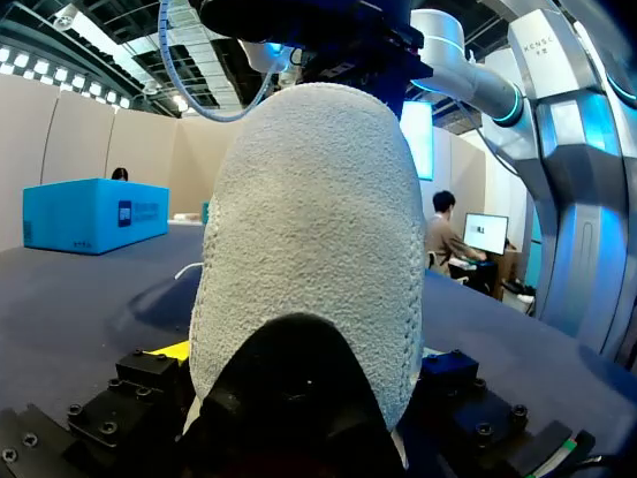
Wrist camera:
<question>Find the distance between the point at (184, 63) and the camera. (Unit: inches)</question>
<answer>The depth is 131.8 inches.</answer>
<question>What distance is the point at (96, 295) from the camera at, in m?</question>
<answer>Close to 0.167 meters.</answer>
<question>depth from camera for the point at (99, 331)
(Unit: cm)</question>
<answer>11.7 centimeters.</answer>
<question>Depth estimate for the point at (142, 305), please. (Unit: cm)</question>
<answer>That's 17.7 centimeters.</answer>
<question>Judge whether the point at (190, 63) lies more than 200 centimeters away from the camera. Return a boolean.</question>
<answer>True</answer>
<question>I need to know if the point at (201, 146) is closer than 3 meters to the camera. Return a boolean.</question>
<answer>True</answer>
